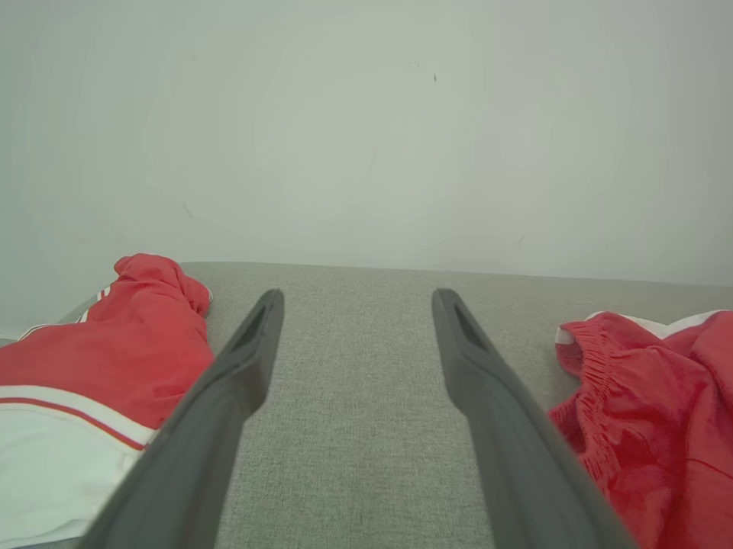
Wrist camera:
* **the garment at (x=95, y=366) distance from point (x=219, y=78) (cm):** 47
* **depth reading for the garment at (x=95, y=366) (cm):** 25
* **farther target (point (x=219, y=78), point (x=217, y=413)):** point (x=219, y=78)
* **estimated depth of point (x=340, y=420) (cm):** 24
* **point (x=222, y=318) depth (from camera) (cm):** 35
* **extra depth of point (x=632, y=91) over point (x=56, y=358) (cm):** 30
* **direct distance point (x=222, y=318)–point (x=265, y=327) (cm):** 29
* **sensor-to-point (x=265, y=327) distance (cm):** 9
